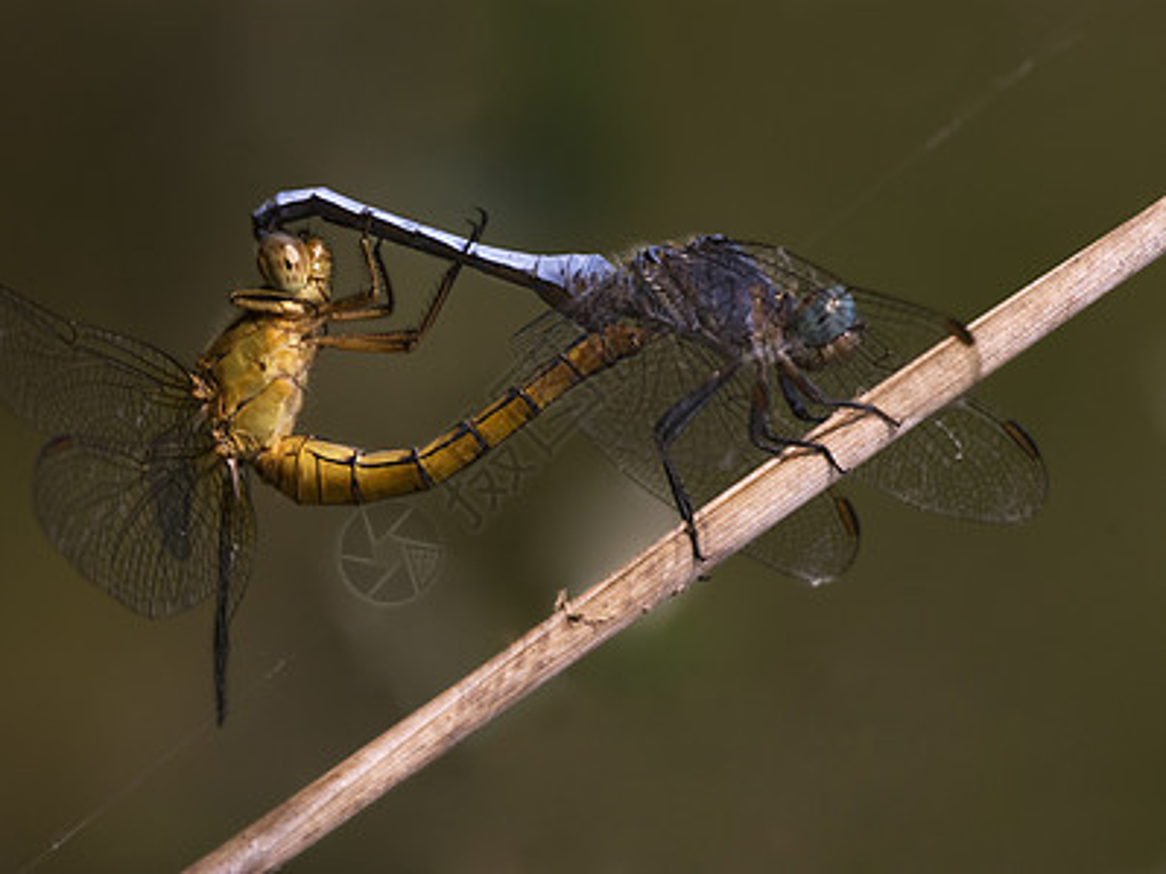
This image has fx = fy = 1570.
For point (983, 232) and the yellow dragonfly @ (214, 422), whose distance to the camera is larger? Tell me briefly.
Answer: Farther: point (983, 232)
Camera distance of the dragonfly @ (740, 375)? Answer in centimeters. A rough figure will do. Tell me briefly.
Answer: Somewhere near 11 cm.
Tell me the distance from the viewpoint to point (27, 559). Answer in centimeters. A rough figure will do. Tell me briefly.
Answer: Estimated at 14 cm.
